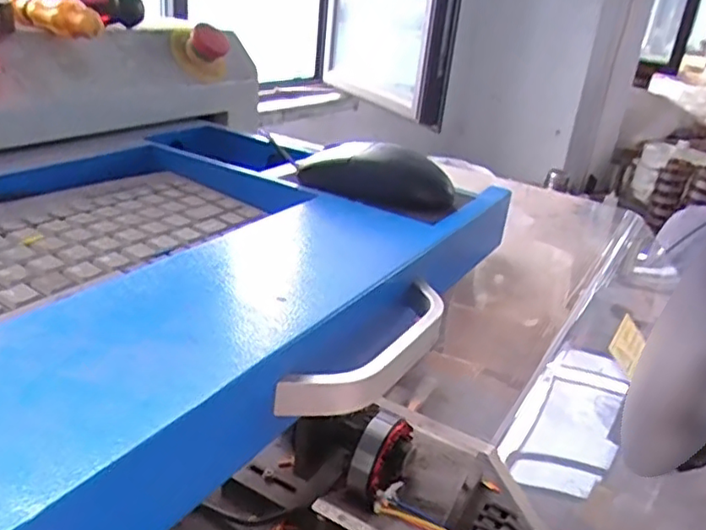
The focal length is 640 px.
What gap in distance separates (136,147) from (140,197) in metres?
0.08

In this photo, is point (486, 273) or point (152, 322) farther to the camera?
point (486, 273)

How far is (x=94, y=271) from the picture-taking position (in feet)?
1.16

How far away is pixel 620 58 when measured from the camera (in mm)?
2472

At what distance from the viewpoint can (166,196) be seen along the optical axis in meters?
0.46

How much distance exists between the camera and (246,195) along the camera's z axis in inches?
19.04

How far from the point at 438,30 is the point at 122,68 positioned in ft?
3.68

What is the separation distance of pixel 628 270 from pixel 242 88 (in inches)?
39.43

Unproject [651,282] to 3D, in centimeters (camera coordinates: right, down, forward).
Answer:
(66.8, 3.9, 142.4)

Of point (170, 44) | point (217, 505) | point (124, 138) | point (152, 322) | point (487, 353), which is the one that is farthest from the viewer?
point (487, 353)

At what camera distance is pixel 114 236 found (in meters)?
0.39

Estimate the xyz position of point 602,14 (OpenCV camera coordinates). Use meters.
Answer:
(0.844, -0.847, 2.154)

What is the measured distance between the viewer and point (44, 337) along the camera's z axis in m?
0.25

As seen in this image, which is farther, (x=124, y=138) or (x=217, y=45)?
(x=217, y=45)

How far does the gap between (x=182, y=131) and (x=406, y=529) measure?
0.41m

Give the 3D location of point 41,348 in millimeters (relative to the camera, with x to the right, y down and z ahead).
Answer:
(-120, 32, 245)

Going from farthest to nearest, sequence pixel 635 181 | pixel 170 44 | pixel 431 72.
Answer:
pixel 635 181 → pixel 431 72 → pixel 170 44

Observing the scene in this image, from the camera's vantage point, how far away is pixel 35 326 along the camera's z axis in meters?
0.26

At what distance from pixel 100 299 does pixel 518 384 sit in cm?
167.8

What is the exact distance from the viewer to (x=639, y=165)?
2.35m

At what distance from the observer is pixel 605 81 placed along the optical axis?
97.05 inches

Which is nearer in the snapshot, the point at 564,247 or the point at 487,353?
the point at 564,247

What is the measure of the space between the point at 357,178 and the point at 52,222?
19.9 cm
